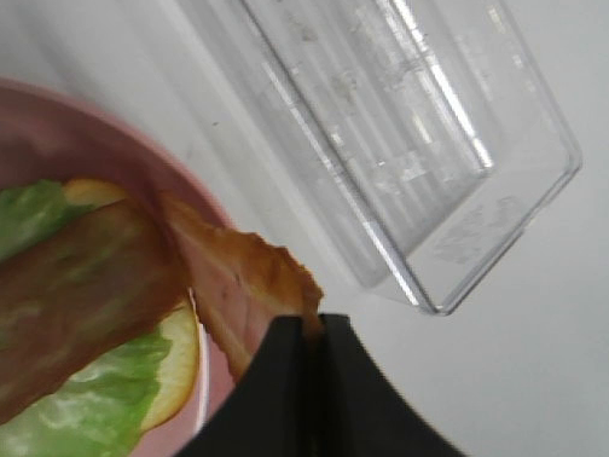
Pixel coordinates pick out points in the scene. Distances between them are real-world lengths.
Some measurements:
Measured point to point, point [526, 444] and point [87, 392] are 26.6 centimetres apart.
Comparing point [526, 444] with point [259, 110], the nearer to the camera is point [259, 110].
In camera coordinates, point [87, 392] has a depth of 20.0 centimetres.
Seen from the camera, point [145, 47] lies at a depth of 24.8 centimetres.
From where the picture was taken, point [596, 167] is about 40.4 centimetres away.
